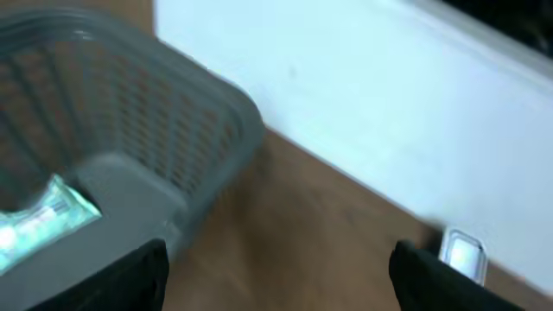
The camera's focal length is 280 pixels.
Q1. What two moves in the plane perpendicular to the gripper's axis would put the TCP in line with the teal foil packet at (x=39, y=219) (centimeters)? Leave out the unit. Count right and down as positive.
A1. -32.7, 17.2

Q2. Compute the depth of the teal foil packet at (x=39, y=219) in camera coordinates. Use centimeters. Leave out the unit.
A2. 37.8

